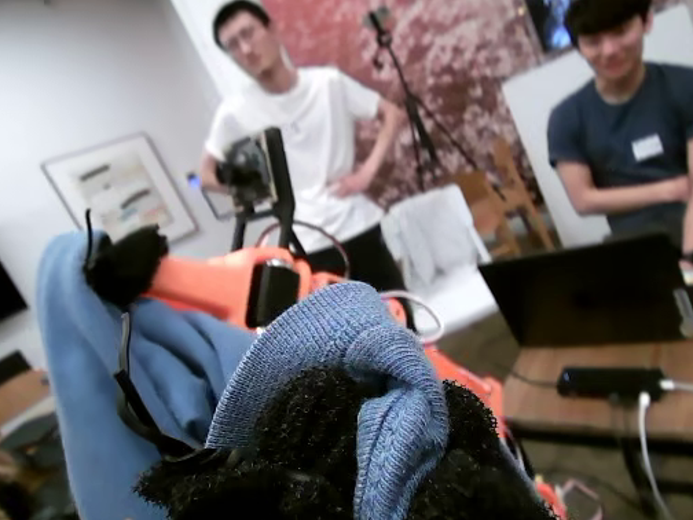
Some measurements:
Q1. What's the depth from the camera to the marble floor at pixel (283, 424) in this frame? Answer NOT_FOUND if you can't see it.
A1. NOT_FOUND

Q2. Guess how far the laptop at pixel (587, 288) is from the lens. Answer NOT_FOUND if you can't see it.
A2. 0.752 meters.

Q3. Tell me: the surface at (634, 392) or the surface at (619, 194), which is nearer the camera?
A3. The surface at (634, 392).

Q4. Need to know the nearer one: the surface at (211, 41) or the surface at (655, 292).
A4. The surface at (655, 292).

